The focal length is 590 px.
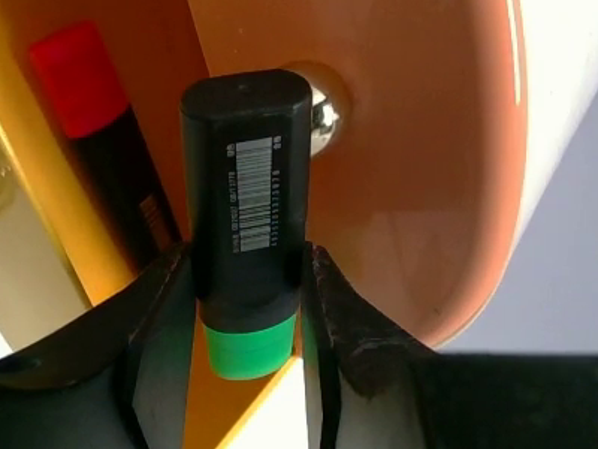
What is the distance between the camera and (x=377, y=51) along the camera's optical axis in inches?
5.12

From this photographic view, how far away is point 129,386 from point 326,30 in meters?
0.092

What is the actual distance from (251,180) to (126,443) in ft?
0.189

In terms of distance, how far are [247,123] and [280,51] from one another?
0.041 meters

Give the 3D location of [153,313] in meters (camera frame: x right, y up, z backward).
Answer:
(-0.024, -0.015, -0.096)

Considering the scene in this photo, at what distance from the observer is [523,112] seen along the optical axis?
12.7 centimetres

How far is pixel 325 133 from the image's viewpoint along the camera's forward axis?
13.9cm

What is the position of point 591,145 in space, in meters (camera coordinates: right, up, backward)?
(0.231, 0.063, -0.472)

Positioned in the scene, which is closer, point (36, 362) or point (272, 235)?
point (36, 362)

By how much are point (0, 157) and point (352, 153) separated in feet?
0.280

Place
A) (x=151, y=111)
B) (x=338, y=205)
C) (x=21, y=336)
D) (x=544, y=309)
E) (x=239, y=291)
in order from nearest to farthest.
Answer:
1. (x=239, y=291)
2. (x=338, y=205)
3. (x=21, y=336)
4. (x=151, y=111)
5. (x=544, y=309)

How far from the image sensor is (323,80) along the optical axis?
136 mm

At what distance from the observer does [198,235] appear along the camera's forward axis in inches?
5.05

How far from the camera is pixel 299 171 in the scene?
0.394 ft

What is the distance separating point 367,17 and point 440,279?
7.1 centimetres

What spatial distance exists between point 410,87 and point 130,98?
0.128 meters

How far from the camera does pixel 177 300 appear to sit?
111mm

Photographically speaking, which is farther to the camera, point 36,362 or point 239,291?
point 239,291

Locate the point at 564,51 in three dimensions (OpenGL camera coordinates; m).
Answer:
(0.070, 0.046, -0.155)

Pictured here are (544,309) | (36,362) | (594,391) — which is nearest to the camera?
(594,391)

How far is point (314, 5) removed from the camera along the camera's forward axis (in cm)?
13.1

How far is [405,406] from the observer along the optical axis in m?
0.040

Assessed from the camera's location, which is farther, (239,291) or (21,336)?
(21,336)
